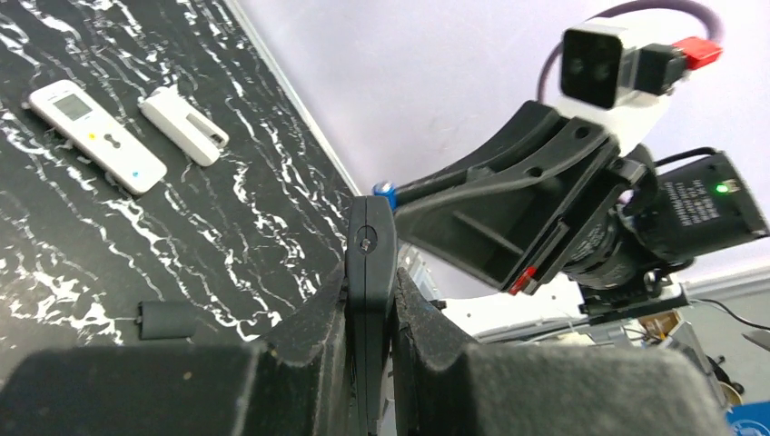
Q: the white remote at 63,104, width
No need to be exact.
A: 5 cm wide.
